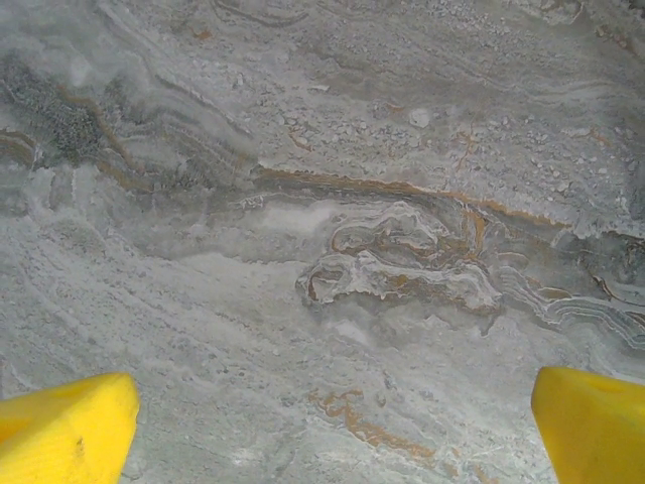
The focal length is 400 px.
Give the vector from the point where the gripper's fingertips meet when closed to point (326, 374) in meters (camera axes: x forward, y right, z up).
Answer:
(0.111, -0.002, -0.033)

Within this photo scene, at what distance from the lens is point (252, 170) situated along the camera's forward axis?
8.01 inches

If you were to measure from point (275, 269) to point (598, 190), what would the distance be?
17.3 cm

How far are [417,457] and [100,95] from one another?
250 mm

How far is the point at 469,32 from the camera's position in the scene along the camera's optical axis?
0.204 m

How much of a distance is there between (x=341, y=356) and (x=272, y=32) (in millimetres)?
171

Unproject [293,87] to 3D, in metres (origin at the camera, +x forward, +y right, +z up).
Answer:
(0.204, -0.017, 0.080)

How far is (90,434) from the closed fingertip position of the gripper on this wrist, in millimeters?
51

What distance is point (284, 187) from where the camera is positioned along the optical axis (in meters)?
0.203

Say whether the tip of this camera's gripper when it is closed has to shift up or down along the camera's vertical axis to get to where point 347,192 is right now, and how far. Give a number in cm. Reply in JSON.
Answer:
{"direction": "up", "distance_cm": 6.1}

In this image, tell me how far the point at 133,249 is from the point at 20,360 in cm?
8.2

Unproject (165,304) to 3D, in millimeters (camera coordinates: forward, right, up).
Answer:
(203, -83, -32)

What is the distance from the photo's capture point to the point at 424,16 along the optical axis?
0.204 meters

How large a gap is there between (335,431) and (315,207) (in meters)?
0.116

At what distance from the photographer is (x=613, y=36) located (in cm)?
20.5

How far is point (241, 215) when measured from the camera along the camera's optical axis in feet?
0.667

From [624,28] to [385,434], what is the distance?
245mm

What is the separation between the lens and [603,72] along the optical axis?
0.672 feet

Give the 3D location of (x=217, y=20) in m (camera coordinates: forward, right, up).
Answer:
(0.203, -0.057, 0.115)

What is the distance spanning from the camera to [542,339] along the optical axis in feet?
0.670

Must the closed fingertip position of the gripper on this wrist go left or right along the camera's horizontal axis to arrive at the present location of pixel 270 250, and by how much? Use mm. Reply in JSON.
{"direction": "left", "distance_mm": 30}

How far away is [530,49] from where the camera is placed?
8.05 inches
